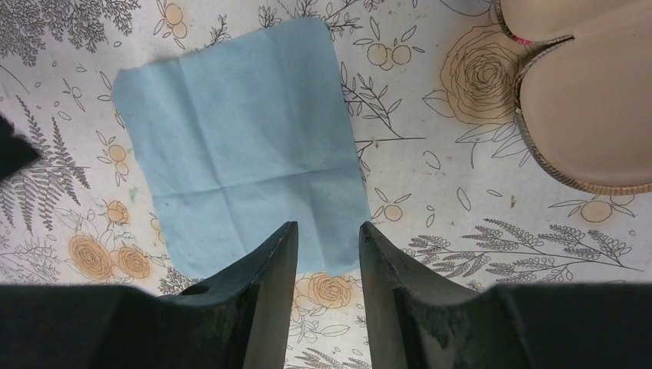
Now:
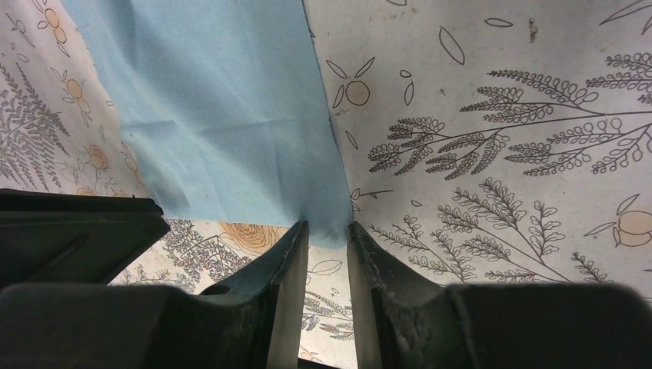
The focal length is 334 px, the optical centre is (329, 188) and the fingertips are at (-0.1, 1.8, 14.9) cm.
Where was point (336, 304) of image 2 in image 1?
[335, 360]
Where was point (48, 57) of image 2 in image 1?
[97, 122]
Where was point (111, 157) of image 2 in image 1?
[135, 215]
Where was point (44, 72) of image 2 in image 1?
[85, 132]
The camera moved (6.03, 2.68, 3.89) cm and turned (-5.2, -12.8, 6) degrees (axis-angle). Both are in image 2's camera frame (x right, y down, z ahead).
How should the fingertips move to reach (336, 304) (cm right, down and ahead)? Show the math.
Match in image 1: (335, 360)
Lens distortion: small
Corrected for the turn = (335, 360) rotated by (5.2, 12.8, -6) degrees = (426, 323)
Parallax in x = 426 − 336 = 90 px
Pixels from centre = 426 − 329 = 97 px
Depth = (focal length × move right − pixels from centre × move ahead) / parallax = (334 × 6.03 − 97 × 3.89) / 90 = (2014.02 − 377.33) / 90 = 1636.69 / 90 = 18.2 cm
Right of the camera = (x − centre x) × depth / focal length = (336 − 329) × 18.2 / 334 = 0.4 cm
Down from the camera = (y − centre y) × depth / focal length = (304 − 188) × 18.2 / 334 = 6.3 cm
From the fingertips = (right, down, depth) − fingertips = (0.4, 6.3, 18.2) − (-0.1, 1.8, 14.9) = (0.5, 4.5, 3.3) cm
Between the fingers? no
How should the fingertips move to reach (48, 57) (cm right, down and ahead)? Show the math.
Match in image 1: (97, 122)
Lens distortion: small
Corrected for the turn = (97, 122) rotated by (5.2, 12.8, -6) degrees = (185, 118)
Parallax in x = 185 − 48 = 137 px
Pixels from centre = 185 − 329 = -144 px
Depth = (focal length × move right − pixels from centre × move ahead) / parallax = (334 × 6.03 − (-144) × 3.89) / 137 = (2014.02 − (-560.16)) / 137 = 2574.18 / 137 = 18.8 cm
Right of the camera ≈ -16.1 cm
Down from the camera ≈ -7.5 cm
From the fingertips = (right, down, depth) − fingertips = (-16.1, -7.5, 18.8) − (-0.1, 1.8, 14.9) = (-16.0, -9.3, 3.9) cm
Between the fingers? no
